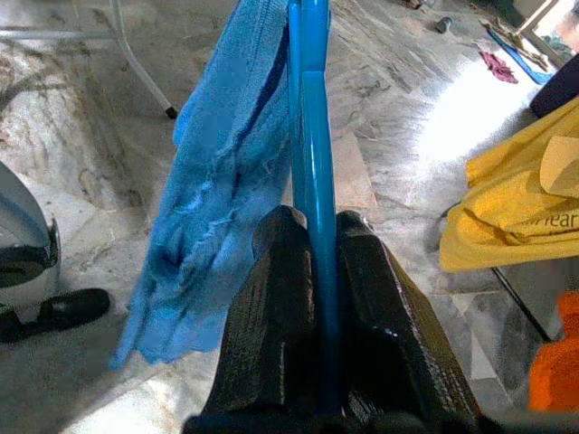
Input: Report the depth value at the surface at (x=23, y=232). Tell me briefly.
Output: Measured from the camera, the surface at (x=23, y=232) is 385 mm away.
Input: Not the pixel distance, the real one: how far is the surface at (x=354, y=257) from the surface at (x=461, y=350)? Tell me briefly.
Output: The surface at (x=354, y=257) and the surface at (x=461, y=350) sit about 1111 mm from each other.
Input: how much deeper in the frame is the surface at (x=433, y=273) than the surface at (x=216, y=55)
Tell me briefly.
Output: The surface at (x=433, y=273) sits deeper in the scene than the surface at (x=216, y=55), by 984 mm.
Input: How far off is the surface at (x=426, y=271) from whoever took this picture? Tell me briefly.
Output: The distance between the lens and the surface at (x=426, y=271) is 1103 mm.
